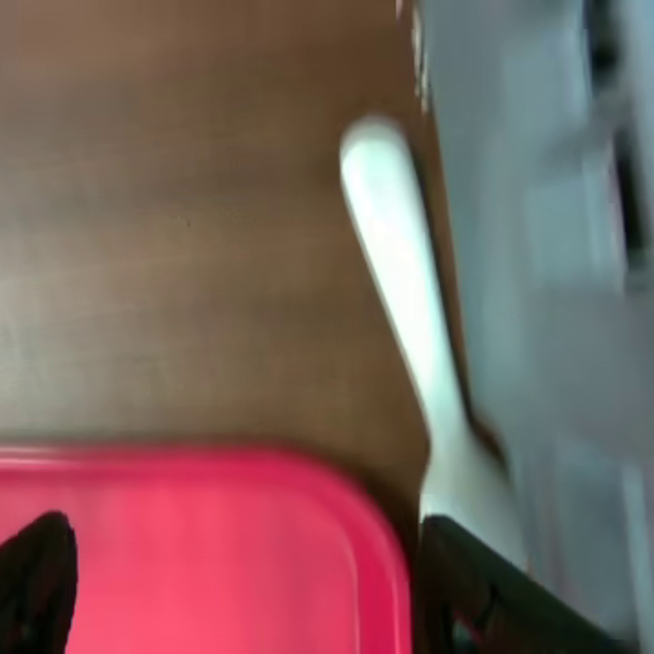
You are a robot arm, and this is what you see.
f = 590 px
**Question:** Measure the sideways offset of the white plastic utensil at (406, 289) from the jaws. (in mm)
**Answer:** 52mm to the right, roughly.

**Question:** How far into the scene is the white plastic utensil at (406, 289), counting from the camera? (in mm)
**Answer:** Estimated at 194mm.

